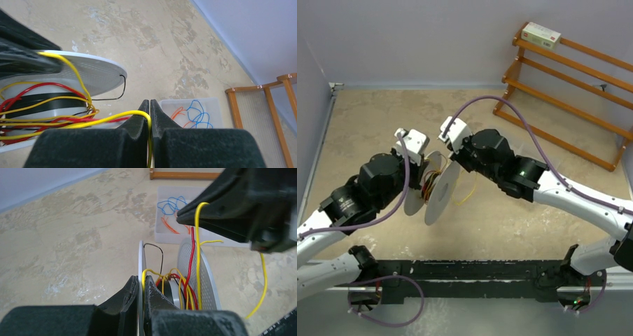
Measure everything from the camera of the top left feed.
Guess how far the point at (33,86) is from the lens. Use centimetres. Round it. 14 centimetres.
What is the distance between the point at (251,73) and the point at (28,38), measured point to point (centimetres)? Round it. 65 centimetres.
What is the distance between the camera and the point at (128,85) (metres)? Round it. 0.41 metres.
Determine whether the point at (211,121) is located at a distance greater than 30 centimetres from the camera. Yes.
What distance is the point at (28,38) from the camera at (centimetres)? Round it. 10 centimetres.
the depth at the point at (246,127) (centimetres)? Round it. 49 centimetres.
